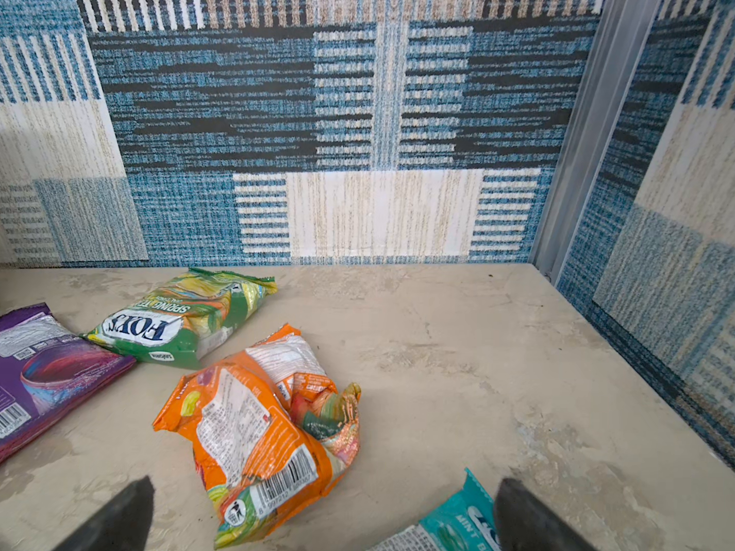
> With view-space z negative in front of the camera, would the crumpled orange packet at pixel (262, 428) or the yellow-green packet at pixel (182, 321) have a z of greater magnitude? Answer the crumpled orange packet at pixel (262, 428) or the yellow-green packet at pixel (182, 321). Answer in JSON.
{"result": "the yellow-green packet"}
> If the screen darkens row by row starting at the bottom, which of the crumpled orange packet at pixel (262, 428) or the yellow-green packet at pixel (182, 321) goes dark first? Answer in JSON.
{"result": "the crumpled orange packet"}
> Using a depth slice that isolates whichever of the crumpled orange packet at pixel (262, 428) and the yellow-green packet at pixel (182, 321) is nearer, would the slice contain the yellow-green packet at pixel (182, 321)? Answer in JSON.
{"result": "no"}
